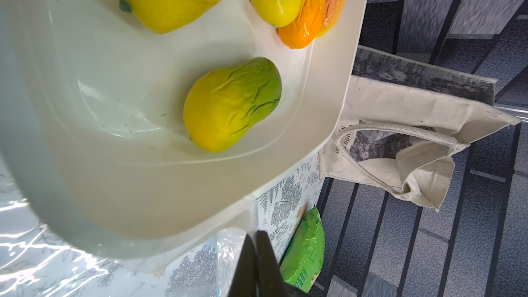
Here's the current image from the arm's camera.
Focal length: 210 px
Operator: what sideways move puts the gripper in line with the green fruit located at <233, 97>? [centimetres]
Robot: 1.5 centimetres to the left
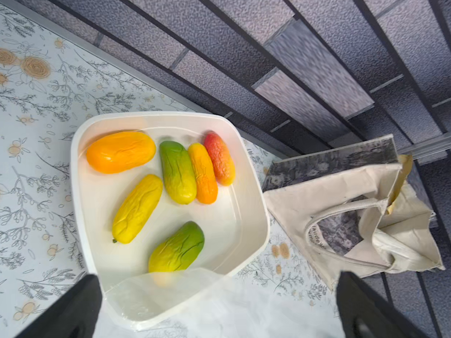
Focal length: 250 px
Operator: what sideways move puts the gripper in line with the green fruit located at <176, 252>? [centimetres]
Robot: 6.1 centimetres to the left
